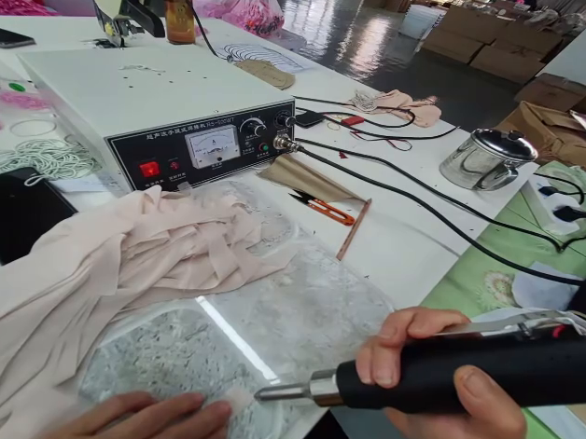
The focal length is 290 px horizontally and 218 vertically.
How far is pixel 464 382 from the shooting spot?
16.4cm

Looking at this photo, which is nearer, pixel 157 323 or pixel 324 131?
pixel 157 323

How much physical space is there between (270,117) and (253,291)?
11.37 inches

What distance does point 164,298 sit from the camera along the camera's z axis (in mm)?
286

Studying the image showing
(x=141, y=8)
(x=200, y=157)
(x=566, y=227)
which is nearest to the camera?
(x=200, y=157)

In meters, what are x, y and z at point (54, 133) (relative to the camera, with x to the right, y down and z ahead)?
(-0.354, -0.168, 0.409)

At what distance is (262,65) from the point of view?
2.323 feet

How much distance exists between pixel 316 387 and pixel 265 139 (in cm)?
35.2

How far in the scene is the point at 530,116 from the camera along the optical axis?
999mm

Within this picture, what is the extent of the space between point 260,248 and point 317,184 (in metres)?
0.16

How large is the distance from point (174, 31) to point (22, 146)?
0.61 metres

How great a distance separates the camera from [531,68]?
4.46 metres

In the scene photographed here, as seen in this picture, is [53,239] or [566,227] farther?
[566,227]

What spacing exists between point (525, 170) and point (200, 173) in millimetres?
705

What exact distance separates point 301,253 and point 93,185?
281 millimetres

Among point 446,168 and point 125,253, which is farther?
point 446,168

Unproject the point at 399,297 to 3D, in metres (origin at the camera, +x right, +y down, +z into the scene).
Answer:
(0.116, 0.111, 0.345)

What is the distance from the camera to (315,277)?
1.096ft

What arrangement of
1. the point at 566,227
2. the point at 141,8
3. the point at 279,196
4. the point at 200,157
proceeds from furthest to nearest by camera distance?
the point at 566,227 > the point at 141,8 > the point at 279,196 > the point at 200,157

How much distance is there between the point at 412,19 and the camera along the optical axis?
5.70 metres

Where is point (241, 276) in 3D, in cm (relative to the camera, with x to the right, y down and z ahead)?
(-5.2, 7.3, 30.4)

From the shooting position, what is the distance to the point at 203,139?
32.6 centimetres

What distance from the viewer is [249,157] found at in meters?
0.41
